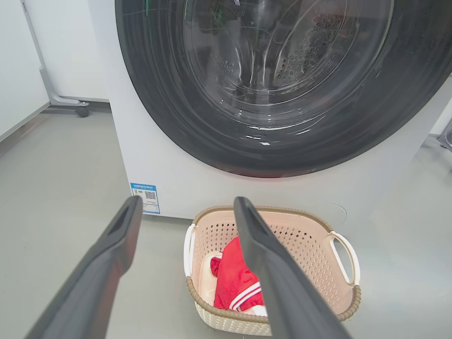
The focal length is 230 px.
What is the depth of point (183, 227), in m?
0.606
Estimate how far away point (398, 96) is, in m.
0.310
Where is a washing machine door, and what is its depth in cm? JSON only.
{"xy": [268, 155], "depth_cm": 40.4}
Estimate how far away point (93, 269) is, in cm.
6.6
